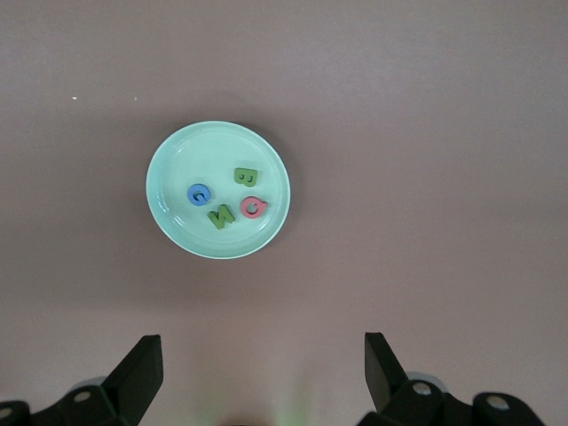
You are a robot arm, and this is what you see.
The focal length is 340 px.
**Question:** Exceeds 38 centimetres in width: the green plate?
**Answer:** Nope.

